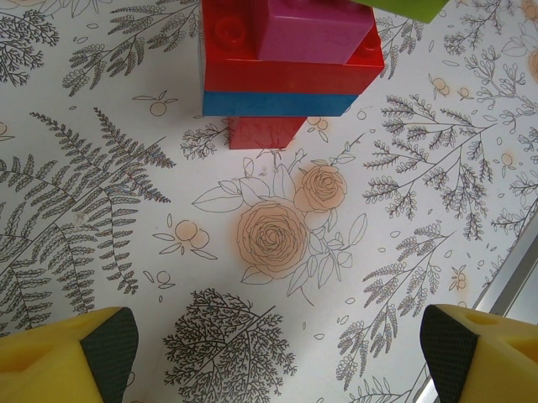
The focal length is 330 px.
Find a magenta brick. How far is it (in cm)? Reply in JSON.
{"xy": [311, 31], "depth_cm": 9.4}
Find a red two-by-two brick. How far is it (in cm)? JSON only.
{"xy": [234, 69], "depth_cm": 10.7}
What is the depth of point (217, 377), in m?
0.151
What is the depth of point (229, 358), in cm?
15.4
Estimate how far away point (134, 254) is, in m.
0.155
